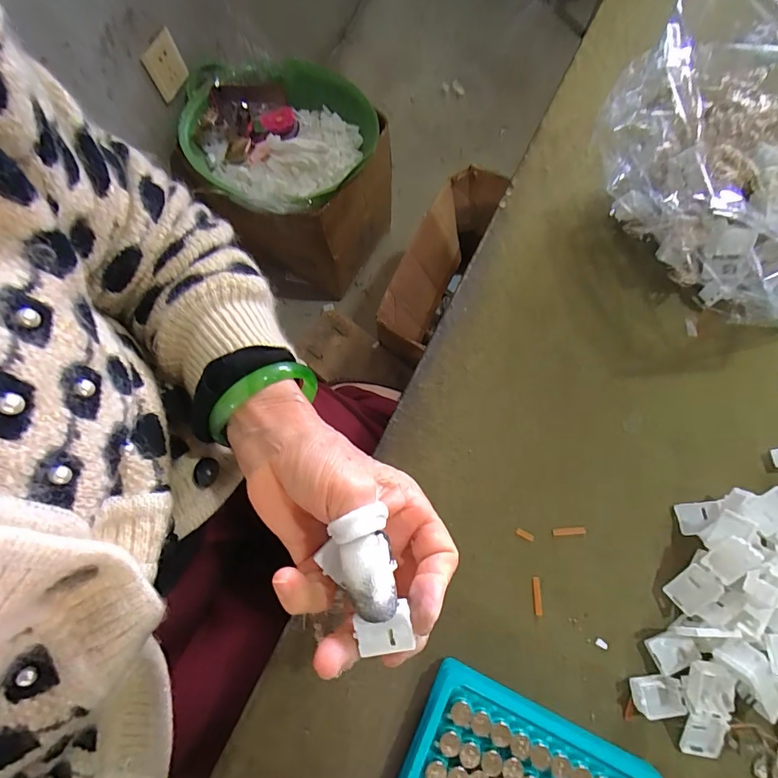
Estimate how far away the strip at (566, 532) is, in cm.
27.7
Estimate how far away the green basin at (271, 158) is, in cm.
86.9
